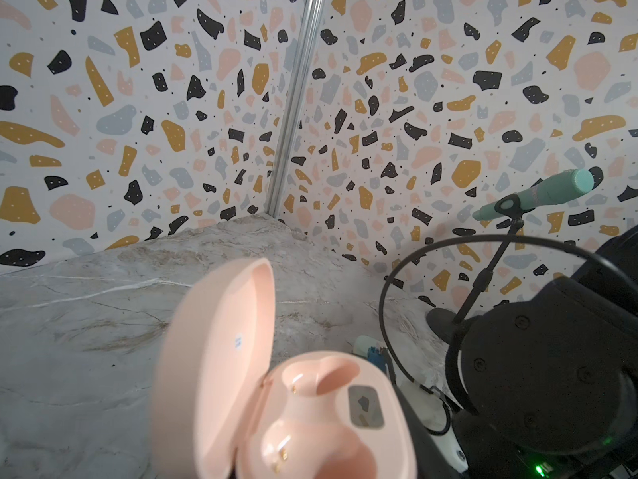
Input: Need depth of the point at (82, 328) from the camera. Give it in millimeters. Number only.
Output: 335
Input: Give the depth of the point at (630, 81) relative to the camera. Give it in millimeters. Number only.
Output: 488
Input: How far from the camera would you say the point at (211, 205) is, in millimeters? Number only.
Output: 686
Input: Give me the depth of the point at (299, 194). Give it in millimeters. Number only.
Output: 854
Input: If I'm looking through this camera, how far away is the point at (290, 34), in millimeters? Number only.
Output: 680
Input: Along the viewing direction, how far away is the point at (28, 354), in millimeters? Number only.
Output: 291
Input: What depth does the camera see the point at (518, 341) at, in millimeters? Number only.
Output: 117
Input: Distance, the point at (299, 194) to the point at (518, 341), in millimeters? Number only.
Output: 771
